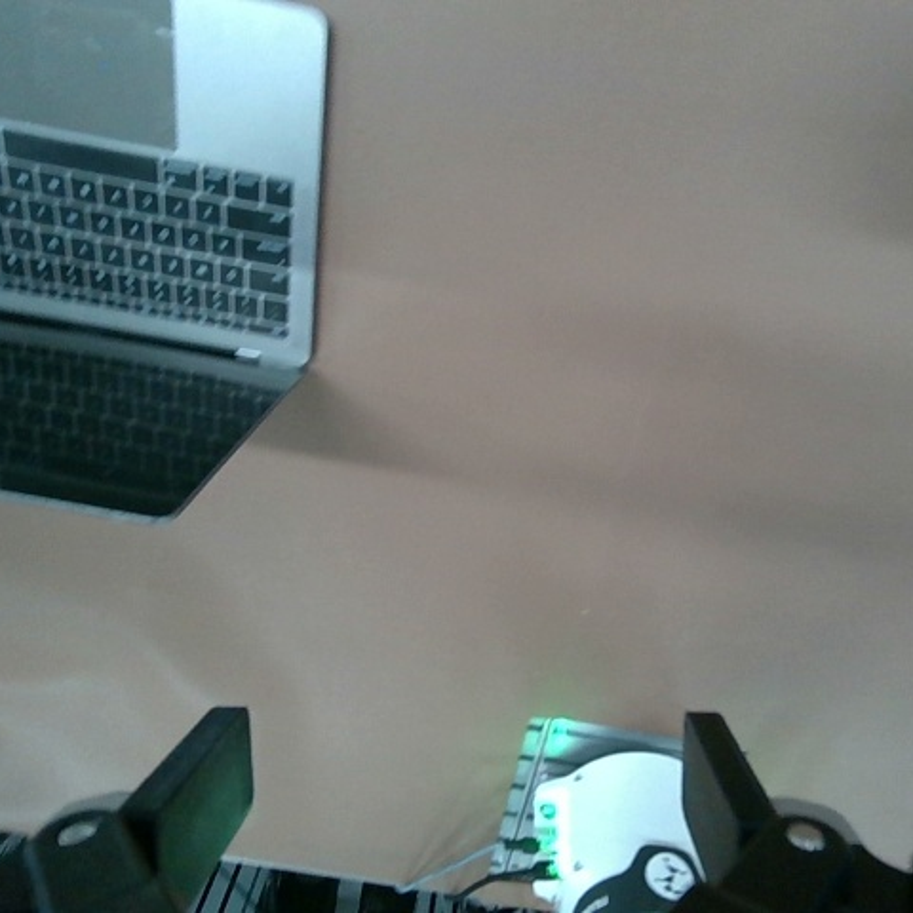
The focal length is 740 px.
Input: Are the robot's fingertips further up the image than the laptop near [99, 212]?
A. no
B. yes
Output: A. no
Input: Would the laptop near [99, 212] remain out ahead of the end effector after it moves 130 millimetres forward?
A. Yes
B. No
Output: A. Yes
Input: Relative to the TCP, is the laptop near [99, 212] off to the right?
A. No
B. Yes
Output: A. No
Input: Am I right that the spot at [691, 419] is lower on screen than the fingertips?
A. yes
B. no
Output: B. no
